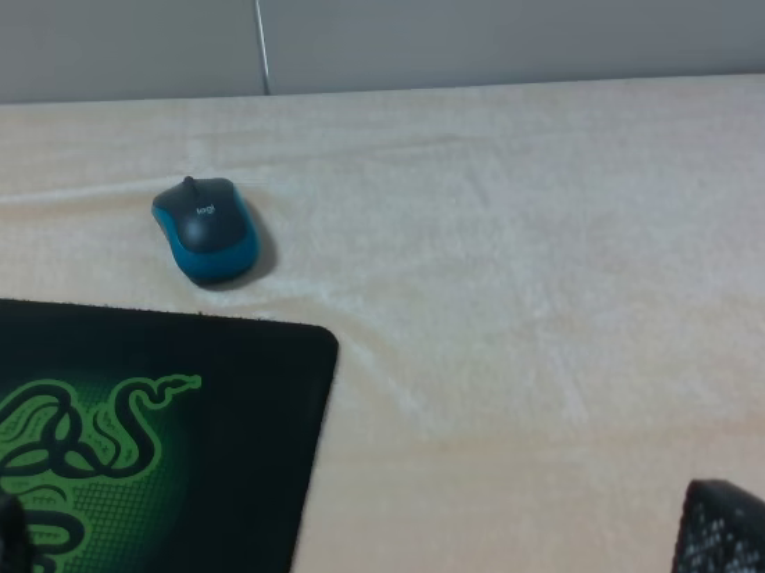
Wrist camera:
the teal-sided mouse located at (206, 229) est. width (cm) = 5.2
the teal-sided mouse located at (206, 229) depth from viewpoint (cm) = 50.7
